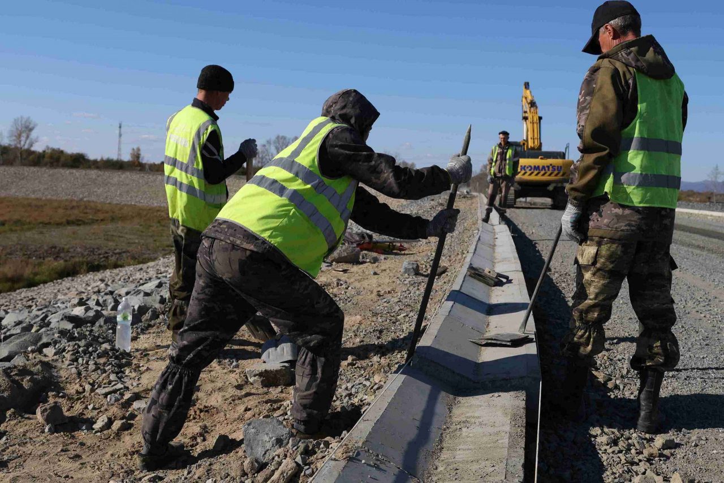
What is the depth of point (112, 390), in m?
4.316
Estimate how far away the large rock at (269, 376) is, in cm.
429.3
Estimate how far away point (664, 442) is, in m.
3.260
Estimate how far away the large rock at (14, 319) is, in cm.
730.5
